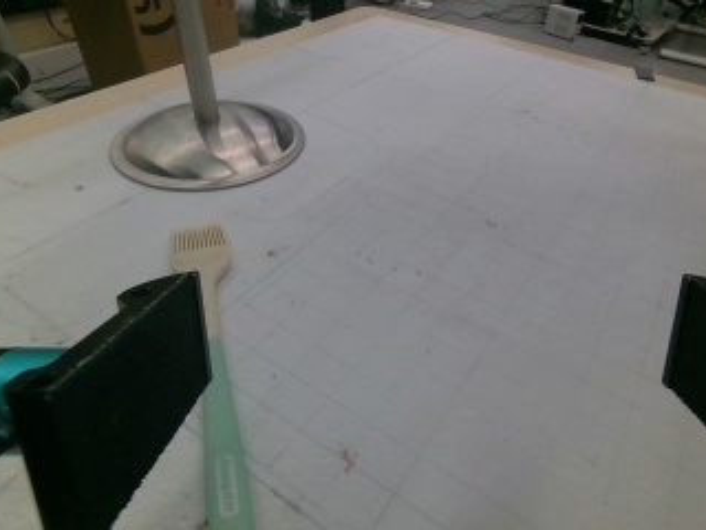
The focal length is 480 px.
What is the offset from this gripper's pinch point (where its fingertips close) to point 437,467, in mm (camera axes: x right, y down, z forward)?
(17, 75, 81)

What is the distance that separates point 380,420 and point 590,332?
0.414 feet

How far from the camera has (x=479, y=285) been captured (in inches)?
10.84

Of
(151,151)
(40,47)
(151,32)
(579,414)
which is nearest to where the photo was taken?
(579,414)

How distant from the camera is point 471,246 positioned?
11.94 inches

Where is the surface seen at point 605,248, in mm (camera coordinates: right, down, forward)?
(167, -11, 304)

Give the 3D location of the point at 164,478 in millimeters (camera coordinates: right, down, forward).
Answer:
(-72, 82, 190)

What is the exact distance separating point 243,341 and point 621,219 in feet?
0.889

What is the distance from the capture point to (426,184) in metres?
0.357

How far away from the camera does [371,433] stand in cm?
20.5

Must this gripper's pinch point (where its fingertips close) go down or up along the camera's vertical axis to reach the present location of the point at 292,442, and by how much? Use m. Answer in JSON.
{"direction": "down", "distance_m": 0.067}

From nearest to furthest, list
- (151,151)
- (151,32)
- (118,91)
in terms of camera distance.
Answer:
(151,151) < (118,91) < (151,32)

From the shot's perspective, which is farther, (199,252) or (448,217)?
(448,217)

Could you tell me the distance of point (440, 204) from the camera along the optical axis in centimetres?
33.9

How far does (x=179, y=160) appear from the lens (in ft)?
1.201

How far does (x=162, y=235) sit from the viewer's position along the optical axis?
30.5cm

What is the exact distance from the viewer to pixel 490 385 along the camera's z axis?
0.224 m

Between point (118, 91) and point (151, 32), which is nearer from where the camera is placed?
point (118, 91)

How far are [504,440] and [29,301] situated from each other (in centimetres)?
24.7

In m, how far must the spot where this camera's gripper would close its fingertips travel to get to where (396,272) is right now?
0.171

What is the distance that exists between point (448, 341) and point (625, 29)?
9.524 feet

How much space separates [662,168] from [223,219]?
35.8 cm

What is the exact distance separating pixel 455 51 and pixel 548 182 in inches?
12.27

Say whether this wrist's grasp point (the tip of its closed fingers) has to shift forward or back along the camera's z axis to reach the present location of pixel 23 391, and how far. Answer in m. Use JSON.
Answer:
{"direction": "back", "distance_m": 0.056}

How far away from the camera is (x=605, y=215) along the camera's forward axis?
333mm

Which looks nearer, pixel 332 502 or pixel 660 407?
pixel 332 502

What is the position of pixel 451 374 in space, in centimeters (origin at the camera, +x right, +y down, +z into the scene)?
(4.8, 5.3, 22.8)
